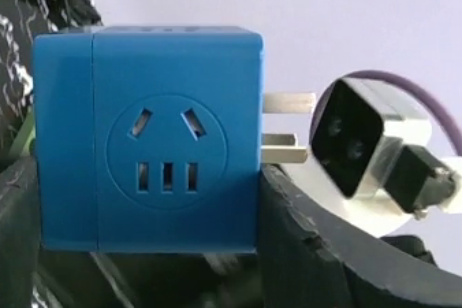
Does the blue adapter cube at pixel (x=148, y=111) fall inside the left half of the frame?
Yes
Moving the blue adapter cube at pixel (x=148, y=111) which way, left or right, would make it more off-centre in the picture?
Left
